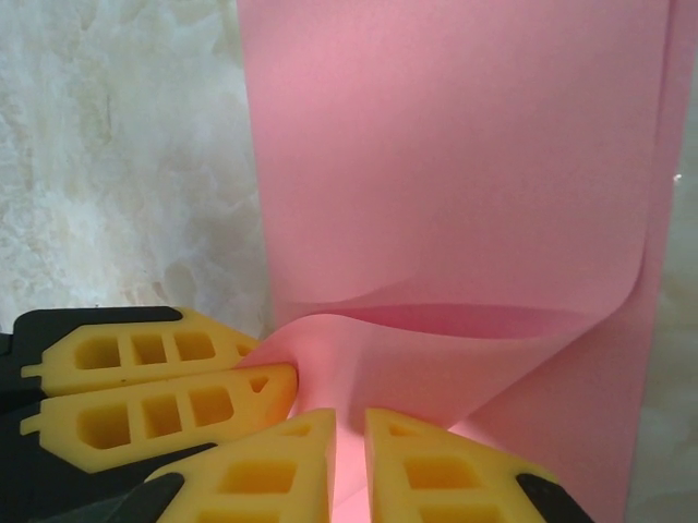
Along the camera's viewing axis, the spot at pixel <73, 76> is 192 millimeters out.
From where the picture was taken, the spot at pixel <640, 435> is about 71 millimeters away.
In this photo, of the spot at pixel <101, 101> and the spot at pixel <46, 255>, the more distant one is the spot at pixel <46, 255>.
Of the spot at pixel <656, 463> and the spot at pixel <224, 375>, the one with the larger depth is the spot at pixel <224, 375>.
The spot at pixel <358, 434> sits 111 millimeters from the camera.
